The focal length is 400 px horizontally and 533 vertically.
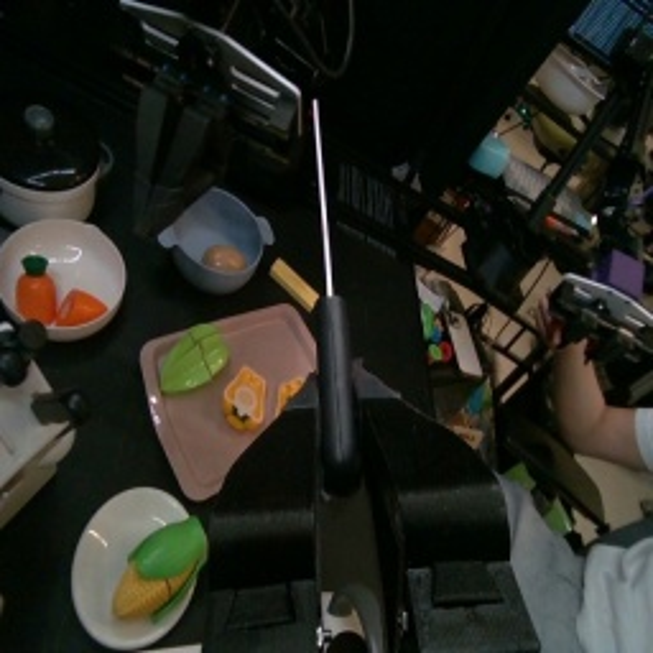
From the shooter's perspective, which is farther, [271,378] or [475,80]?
[475,80]

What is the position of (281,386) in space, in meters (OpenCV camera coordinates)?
(-0.054, 0.051, 0.480)

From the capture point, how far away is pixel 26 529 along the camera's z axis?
0.32 m

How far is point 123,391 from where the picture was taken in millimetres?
401

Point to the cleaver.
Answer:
(327,256)

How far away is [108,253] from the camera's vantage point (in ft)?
1.45

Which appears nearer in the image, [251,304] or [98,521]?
[98,521]

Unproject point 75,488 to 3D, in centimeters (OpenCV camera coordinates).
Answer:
(-21.9, 10.4, 34.4)

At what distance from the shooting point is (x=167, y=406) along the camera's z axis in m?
0.41

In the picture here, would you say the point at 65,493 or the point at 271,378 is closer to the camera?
the point at 65,493

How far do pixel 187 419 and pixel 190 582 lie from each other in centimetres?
12.8

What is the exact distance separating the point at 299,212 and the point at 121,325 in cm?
31.8

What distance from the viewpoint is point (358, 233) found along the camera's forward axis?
0.70m

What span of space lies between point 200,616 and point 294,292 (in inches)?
12.64

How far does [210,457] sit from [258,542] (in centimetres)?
36.1

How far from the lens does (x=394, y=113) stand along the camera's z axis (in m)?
0.72

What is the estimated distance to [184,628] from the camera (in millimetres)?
330

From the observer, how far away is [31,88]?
0.52 meters
